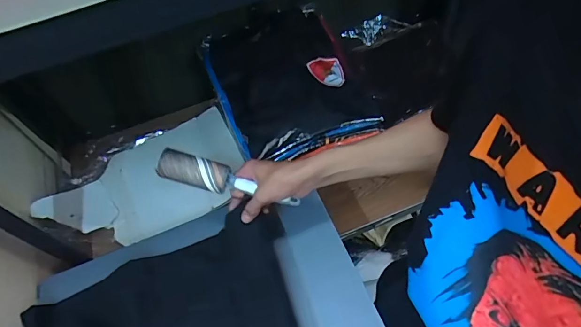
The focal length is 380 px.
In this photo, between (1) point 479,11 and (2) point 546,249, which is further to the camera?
(1) point 479,11

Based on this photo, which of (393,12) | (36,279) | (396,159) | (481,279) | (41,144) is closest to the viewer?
(481,279)

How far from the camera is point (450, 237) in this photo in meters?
0.370

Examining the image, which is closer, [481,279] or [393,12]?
[481,279]

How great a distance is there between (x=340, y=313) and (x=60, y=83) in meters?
0.656

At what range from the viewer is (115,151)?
2.800 ft

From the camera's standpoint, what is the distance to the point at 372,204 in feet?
3.704

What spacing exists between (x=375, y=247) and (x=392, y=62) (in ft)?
2.747

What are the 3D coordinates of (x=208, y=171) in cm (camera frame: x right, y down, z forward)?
(-12.3, 1.2, 56.3)

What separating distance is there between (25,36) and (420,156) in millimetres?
469

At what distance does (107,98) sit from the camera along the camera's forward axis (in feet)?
2.631

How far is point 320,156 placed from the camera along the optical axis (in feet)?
1.749

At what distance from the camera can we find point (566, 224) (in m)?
0.254

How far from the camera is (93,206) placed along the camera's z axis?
29.40 inches

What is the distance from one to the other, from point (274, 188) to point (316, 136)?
0.578 ft

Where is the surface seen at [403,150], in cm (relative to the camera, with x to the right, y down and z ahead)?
(15.7, -1.8, 52.0)

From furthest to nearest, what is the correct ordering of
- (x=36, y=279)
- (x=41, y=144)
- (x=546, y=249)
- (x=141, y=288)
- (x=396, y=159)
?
(x=41, y=144), (x=36, y=279), (x=141, y=288), (x=396, y=159), (x=546, y=249)

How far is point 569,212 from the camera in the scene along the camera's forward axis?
25.0 cm

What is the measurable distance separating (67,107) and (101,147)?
0.410 ft

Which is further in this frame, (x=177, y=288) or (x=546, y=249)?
(x=177, y=288)

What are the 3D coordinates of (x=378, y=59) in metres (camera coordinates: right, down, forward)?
(0.206, -0.244, 0.885)

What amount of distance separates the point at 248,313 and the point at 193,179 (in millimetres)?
217

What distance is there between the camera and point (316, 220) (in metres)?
0.662
